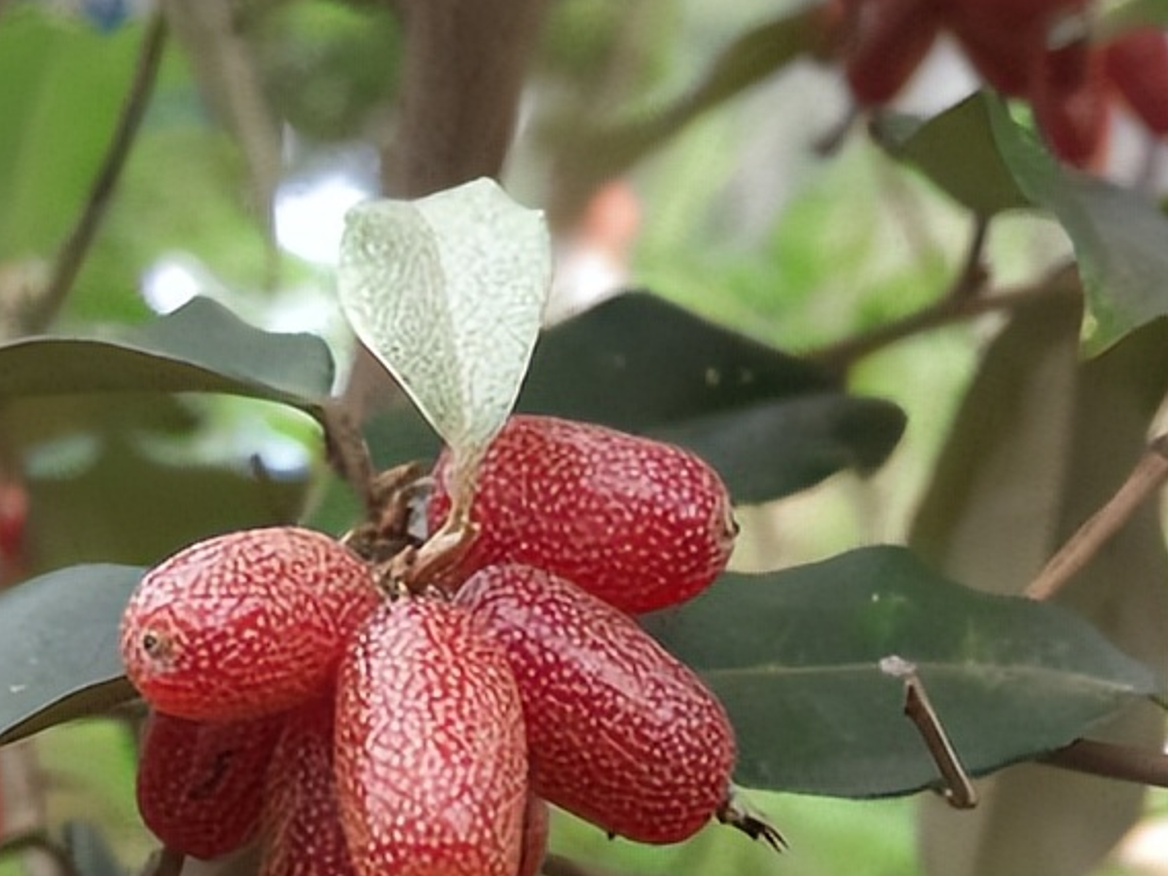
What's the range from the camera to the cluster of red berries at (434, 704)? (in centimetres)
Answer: The camera depth at the cluster of red berries at (434, 704) is 15.4 cm.
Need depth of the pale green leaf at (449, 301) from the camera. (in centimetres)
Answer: In this image, the depth of the pale green leaf at (449, 301) is roughly 15.9 cm.
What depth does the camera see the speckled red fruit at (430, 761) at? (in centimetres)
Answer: Looking through the camera, the speckled red fruit at (430, 761) is about 15.2 cm away.
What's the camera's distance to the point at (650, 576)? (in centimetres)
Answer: The camera is separated from the point at (650, 576) by 17.4 cm.
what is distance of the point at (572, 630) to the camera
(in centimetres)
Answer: Along the camera's viewing axis, the point at (572, 630) is 16.5 cm out.
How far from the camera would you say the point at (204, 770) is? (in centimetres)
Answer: Looking through the camera, the point at (204, 770) is about 17.8 cm away.
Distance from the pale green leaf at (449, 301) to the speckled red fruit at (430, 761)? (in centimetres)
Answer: The real-world distance between the speckled red fruit at (430, 761) and the pale green leaf at (449, 301) is approximately 3.0 cm.
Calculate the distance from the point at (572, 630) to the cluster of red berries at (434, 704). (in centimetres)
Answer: The Euclidean distance from the point at (572, 630) to the cluster of red berries at (434, 704) measures 1.5 cm.
